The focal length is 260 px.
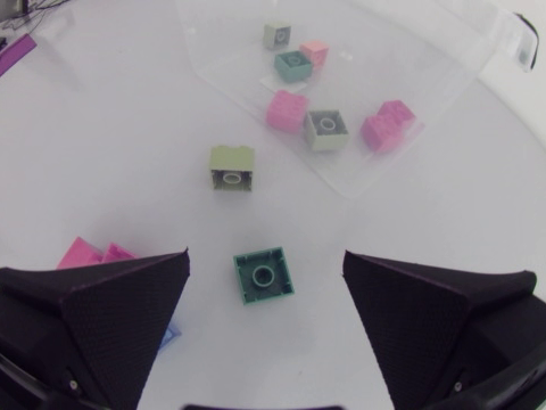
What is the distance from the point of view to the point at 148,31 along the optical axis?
0.306m

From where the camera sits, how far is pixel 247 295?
15.4 cm

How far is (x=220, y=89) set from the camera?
9.83 inches

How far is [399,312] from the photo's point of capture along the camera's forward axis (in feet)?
0.209

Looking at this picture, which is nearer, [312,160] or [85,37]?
[312,160]

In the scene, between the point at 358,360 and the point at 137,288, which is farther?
the point at 358,360

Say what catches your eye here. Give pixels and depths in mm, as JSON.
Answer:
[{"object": "dark green brick", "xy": [262, 275], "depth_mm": 160}]

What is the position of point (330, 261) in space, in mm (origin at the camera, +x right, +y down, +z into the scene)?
(42, 42, 184)

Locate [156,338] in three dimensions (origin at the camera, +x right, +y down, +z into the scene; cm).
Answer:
(-3.9, 4.6, 7.2)

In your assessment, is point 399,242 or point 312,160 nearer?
point 399,242

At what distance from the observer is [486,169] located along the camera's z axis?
9.88 inches

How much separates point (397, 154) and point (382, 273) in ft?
0.650

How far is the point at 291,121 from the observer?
220 millimetres

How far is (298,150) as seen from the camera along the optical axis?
22.3 centimetres

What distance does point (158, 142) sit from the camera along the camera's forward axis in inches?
8.41

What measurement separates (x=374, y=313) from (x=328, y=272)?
4.06 inches

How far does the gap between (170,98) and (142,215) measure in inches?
5.20

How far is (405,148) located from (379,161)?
0.042 meters
